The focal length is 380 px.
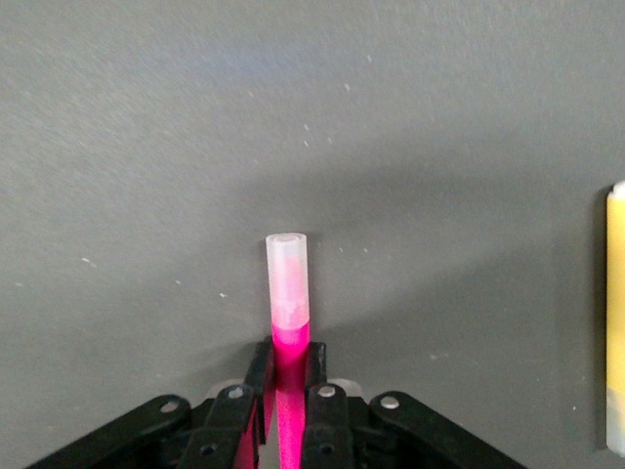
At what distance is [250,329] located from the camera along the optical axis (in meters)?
0.165

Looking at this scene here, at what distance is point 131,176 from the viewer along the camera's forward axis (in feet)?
0.481

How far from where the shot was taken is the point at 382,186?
15.4 centimetres

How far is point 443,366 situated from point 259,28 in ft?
0.535

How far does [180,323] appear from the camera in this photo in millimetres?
162

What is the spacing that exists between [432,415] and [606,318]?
0.122m

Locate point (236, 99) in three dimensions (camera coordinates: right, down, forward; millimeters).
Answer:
(-30, -53, 143)

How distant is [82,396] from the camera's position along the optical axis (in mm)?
167

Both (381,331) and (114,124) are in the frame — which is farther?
(381,331)

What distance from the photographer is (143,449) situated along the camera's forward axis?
9.9 cm

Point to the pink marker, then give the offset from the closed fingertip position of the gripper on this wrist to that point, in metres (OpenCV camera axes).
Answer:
(289, 322), offset (0.000, -0.029, -0.013)

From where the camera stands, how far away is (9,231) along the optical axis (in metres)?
0.148

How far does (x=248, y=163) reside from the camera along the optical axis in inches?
5.85

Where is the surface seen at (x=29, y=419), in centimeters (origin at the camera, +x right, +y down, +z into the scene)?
(-12.7, 8.1, 16.7)

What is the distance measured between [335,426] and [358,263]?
77 mm
